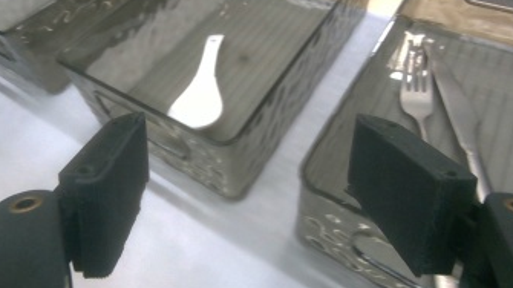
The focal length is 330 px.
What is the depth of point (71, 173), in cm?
6.7
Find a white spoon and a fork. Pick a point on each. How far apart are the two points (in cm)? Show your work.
White spoon: pixel (198, 108), depth ≈ 26.9 cm
Fork: pixel (415, 94), depth ≈ 27.1 cm
Offset across the image ≈ 17.8 cm
Depth offset = 27.1 - 26.9 = 0.2 cm
Straight-line distance = √(offset across the image² + depth offset²) = √(17.8² + 0.2²) = 17.8 cm
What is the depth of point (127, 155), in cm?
8.1
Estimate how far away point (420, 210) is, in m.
0.072
